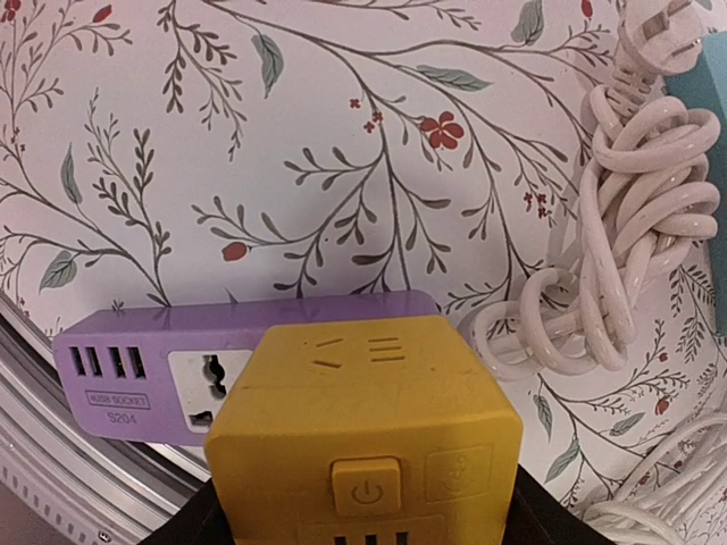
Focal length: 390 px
### Camera-to-purple power strip @ [125, 380] range? Roughly is fine.
0.12 m

### Please estimate how far the purple power strip @ [125, 380] lies from point [110, 41]. Roughly is fine.
0.15 m

### How far is point [667, 370] from where the picture was taken? Roughly is fine.
0.16 m

### What's the depth of the yellow plug @ [364, 420] in this frame? Roughly is fine.
0.06 m

